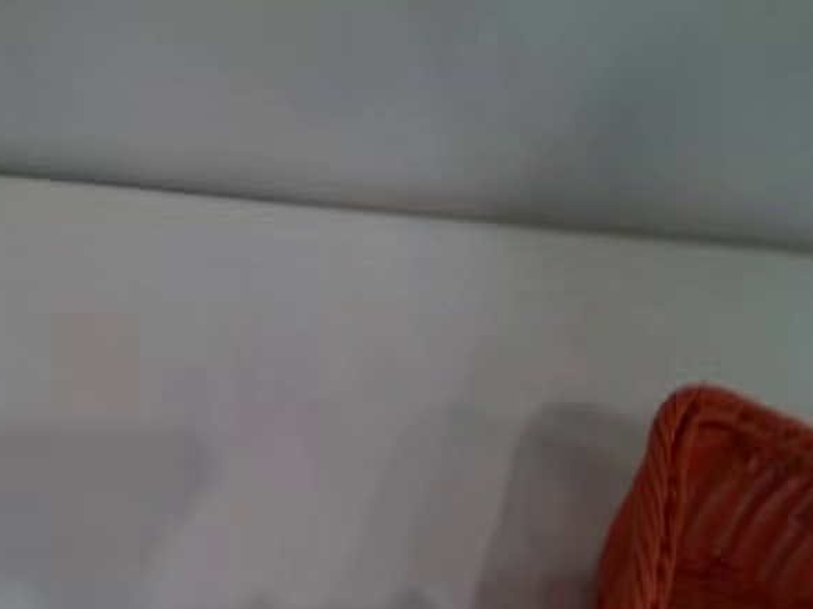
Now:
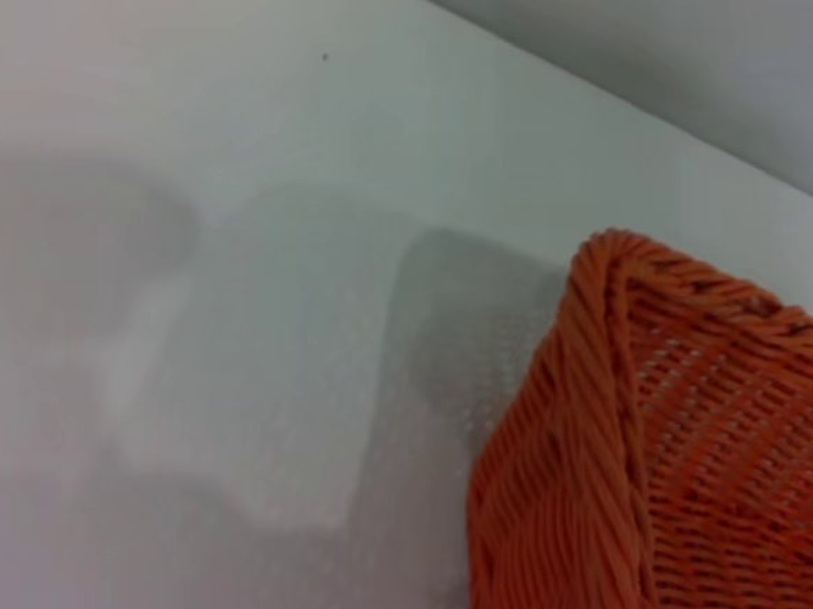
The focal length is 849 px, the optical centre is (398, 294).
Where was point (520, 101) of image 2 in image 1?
[653, 274]
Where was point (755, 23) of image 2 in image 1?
[804, 174]
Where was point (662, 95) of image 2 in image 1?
[750, 233]
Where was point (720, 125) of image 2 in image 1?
[800, 240]
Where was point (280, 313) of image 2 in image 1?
[560, 472]
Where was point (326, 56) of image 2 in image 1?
[520, 289]
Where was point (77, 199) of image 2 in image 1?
[421, 434]
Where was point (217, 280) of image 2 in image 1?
[516, 461]
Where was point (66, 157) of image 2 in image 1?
[405, 409]
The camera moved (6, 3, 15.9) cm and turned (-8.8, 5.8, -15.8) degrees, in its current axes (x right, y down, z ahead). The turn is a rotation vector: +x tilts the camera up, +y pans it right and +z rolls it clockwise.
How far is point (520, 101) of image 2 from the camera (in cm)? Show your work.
In image 1: (653, 274)
Lens distortion: small
Without the rotation = (653, 274) rotated by (8.8, -5.8, 15.8) degrees = (578, 204)
Parallax in y = 204 − 101 = 103 px
Pixels from centre = 204 − 294 = -90 px
Depth = (focal length × move down − pixels from centre × move ahead) ÷ parallax = (849 × 3 − (-90) × 15.9) ÷ 103 = (2547 − (-1431)) ÷ 103 = 3978 ÷ 103 = 38.6 cm
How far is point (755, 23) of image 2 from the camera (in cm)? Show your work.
In image 1: (804, 174)
Lens distortion: small
Without the rotation = (804, 174) rotated by (8.8, -5.8, 15.8) degrees = (746, 150)
Parallax in y = 150 − 23 = 127 px
Pixels from centre = 150 − 294 = -144 px
Depth = (focal length × move down − pixels from centre × move ahead) ÷ parallax = (849 × 3 − (-144) × 15.9) ÷ 127 = (2547 − (-2289.6)) ÷ 127 = 4836.6 ÷ 127 = 38.1 cm
